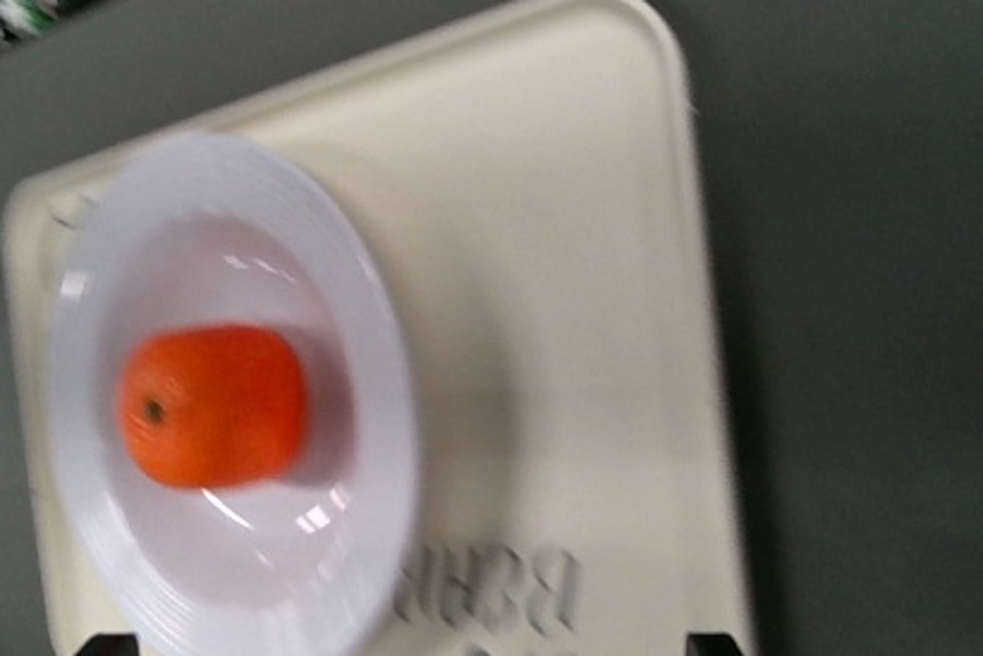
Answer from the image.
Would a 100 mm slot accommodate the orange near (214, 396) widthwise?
yes
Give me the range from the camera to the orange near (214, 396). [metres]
approximately 0.343 m
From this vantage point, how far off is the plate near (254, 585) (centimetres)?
approximately 40.9 cm
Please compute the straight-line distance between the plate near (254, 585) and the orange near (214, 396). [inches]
approximately 4.3 in
